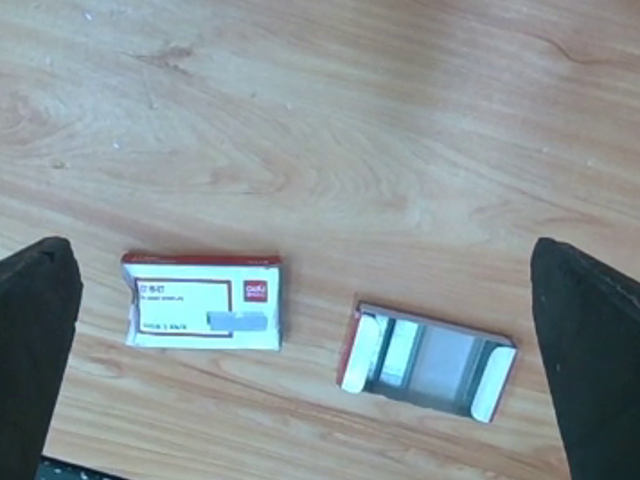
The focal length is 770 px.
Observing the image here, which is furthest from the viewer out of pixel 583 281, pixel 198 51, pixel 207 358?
pixel 207 358

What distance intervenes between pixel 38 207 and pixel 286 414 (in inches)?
5.72

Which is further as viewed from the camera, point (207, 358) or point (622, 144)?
point (207, 358)

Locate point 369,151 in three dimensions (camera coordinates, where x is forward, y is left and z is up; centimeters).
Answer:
(31.7, -2.0, 3.7)

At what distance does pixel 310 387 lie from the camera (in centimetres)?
35.8

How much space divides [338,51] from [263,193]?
0.07 meters

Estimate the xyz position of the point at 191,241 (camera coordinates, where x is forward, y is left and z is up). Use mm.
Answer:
(335, 56, 0)

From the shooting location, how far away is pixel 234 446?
0.37 m

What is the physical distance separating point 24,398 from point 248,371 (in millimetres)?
239

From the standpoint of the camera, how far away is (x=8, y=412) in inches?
4.52

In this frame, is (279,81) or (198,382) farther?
(198,382)

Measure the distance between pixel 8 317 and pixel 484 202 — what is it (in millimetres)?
240

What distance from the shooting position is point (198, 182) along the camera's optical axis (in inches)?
12.81

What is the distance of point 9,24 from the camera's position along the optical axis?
11.99 inches

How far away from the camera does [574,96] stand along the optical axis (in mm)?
304

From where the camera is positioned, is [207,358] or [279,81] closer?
[279,81]

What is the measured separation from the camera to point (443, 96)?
1.006 ft

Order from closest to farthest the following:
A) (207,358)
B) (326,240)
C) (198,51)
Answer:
1. (198,51)
2. (326,240)
3. (207,358)

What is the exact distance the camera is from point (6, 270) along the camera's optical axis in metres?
0.12

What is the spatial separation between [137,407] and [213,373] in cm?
4.1

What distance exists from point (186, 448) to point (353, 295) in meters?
0.11

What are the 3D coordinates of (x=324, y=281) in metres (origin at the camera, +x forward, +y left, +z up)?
(0.338, -0.002, -0.017)

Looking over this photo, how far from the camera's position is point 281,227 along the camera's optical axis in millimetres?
331
